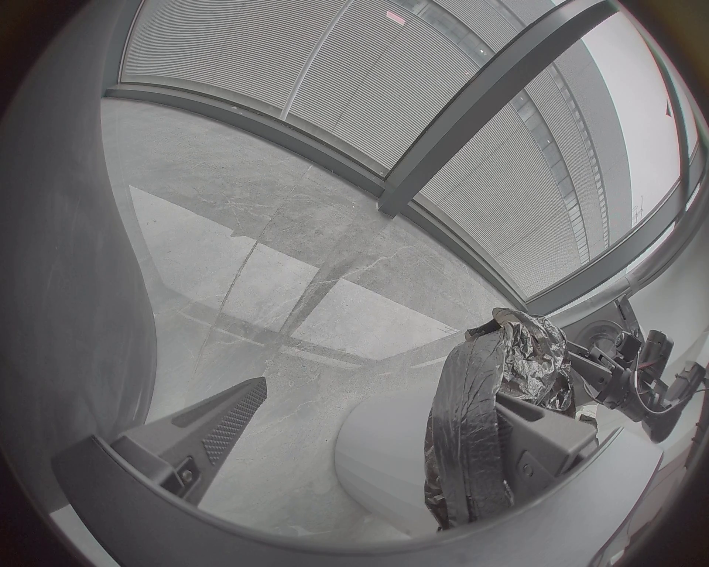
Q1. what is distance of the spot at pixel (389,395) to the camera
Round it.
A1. 30 cm

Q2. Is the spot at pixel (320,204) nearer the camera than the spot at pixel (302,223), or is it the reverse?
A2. The spot at pixel (302,223)

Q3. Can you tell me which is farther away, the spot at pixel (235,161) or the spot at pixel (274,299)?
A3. The spot at pixel (235,161)

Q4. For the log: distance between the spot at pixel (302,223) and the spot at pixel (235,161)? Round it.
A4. 26 cm

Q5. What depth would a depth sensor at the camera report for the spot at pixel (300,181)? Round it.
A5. 47 cm

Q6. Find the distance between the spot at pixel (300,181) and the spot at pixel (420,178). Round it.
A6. 35 cm

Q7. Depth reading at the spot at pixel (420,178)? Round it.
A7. 51 cm

